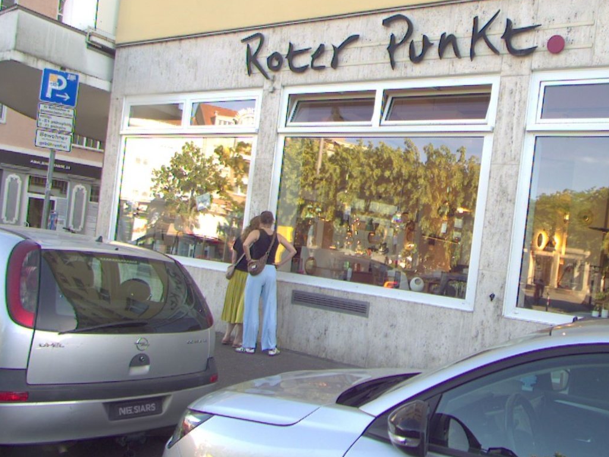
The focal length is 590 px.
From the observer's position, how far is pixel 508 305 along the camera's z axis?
612 cm

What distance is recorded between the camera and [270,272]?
7.57 meters

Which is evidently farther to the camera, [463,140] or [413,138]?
[413,138]

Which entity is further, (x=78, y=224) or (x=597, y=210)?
(x=78, y=224)

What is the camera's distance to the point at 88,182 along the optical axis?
91.2 feet

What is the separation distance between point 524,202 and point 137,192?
23.8 ft

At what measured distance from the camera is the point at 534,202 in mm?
6381

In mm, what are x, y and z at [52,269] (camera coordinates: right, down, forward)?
(-1443, 242, 3705)

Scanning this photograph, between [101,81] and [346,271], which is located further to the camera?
[101,81]

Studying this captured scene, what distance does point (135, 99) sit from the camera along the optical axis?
10700 millimetres

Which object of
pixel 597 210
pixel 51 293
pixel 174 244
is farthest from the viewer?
pixel 174 244

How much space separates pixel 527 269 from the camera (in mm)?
6078

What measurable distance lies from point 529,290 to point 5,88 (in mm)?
10656

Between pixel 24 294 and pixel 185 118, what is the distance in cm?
657

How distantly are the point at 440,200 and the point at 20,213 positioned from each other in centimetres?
2037

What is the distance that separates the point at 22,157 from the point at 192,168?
56.6 ft

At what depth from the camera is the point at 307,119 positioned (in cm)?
893

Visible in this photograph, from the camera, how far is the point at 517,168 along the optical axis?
242 inches

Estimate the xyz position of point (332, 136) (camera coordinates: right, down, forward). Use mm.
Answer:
(390, -1164, 7897)

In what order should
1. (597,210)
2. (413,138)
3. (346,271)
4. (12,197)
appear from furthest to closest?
(12,197) → (597,210) → (346,271) → (413,138)

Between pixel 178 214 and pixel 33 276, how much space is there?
6.30 m

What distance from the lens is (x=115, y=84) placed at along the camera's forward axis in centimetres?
1103

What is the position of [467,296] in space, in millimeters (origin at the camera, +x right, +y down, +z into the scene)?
(2030, 813, 7064)
